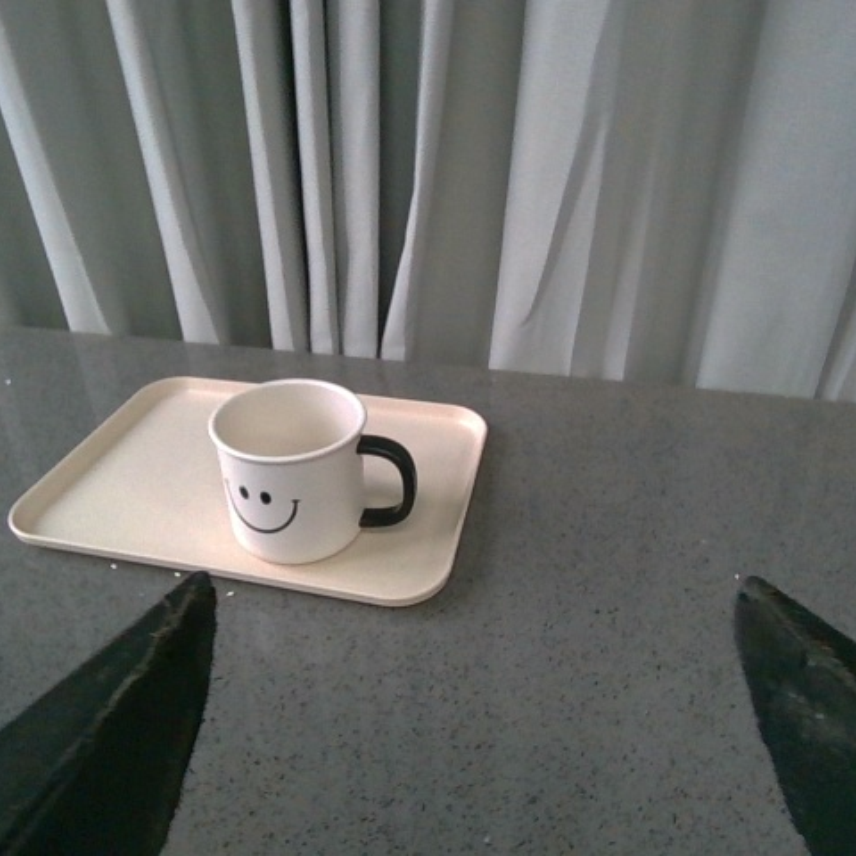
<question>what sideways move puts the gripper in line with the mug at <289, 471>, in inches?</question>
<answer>Left 3.1 inches</answer>
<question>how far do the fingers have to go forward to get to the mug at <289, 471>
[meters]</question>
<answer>Around 0.253 meters</answer>
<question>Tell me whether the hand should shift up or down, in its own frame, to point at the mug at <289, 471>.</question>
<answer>Down</answer>
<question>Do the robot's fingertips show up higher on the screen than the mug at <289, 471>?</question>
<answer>No</answer>
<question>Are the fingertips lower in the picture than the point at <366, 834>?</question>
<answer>No</answer>
